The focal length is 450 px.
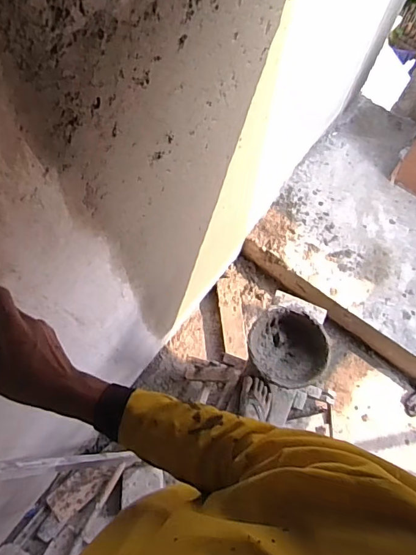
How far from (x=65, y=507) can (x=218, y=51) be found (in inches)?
82.93

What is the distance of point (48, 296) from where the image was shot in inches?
36.60

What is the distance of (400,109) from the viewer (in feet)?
8.004

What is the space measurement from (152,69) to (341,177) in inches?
73.32

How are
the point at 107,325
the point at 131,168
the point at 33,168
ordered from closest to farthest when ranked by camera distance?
the point at 33,168, the point at 131,168, the point at 107,325

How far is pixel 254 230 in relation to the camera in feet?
7.569

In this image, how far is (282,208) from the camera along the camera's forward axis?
92.00 inches

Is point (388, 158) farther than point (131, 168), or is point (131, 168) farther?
point (388, 158)

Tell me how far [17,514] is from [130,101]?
79.38 inches

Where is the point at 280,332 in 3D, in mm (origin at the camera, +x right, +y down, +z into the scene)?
(227, 174, 1395)

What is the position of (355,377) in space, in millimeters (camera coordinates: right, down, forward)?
(786, 531, 2372)

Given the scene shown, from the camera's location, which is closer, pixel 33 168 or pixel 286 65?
pixel 33 168

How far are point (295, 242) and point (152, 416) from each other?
1922mm

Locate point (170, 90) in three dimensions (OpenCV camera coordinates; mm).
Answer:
(-70, -345, 829)

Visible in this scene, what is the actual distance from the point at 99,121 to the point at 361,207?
6.254ft

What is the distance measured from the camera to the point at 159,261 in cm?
140.4

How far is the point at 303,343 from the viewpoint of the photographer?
4.466 feet

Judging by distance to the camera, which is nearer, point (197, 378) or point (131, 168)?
point (131, 168)

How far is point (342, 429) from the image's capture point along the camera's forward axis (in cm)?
232.1

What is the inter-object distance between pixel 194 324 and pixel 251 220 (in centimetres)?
63.9

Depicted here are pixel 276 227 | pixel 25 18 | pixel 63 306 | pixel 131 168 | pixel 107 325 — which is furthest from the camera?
pixel 276 227

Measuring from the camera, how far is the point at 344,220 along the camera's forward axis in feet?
7.639

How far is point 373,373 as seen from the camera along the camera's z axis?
7.788ft
